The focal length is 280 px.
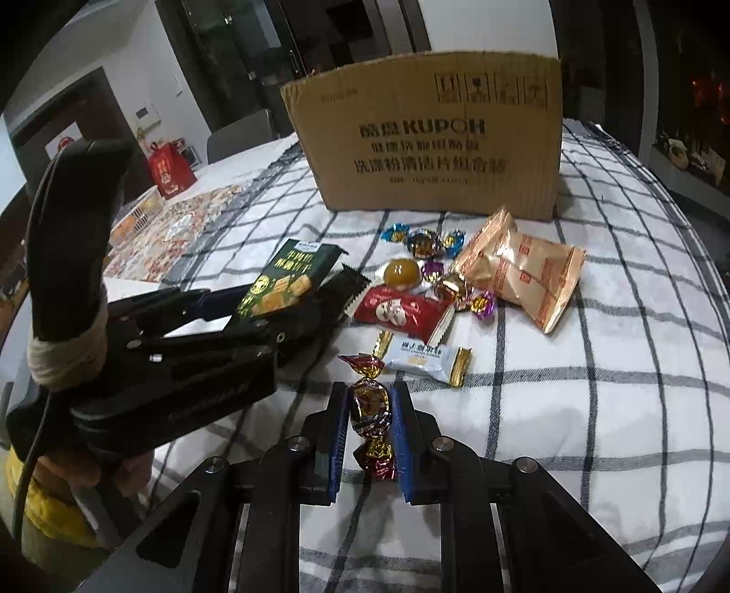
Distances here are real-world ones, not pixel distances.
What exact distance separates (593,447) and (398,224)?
0.213m

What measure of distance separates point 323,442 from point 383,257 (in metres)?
0.176

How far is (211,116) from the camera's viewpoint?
140.1 cm

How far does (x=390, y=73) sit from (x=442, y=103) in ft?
0.150

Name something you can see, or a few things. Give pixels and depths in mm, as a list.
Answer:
- red-gold wrapped candy (371, 411): 116 mm

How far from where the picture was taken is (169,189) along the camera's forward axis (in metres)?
0.712

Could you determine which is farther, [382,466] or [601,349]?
[601,349]

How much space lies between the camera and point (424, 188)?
0.234m

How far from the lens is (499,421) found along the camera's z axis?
0.132 metres

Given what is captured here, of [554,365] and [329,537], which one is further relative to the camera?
[554,365]

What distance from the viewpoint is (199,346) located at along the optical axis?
0.100 m

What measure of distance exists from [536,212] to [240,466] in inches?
10.66

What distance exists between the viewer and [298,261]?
181mm

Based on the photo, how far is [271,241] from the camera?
0.300 meters

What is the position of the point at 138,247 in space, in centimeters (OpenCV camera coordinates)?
(-59.5, -17.0, 52.7)

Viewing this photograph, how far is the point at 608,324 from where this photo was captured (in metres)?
0.141

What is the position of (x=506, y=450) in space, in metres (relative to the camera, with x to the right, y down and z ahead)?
(0.071, 0.071, 0.121)

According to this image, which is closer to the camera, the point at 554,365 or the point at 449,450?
the point at 449,450
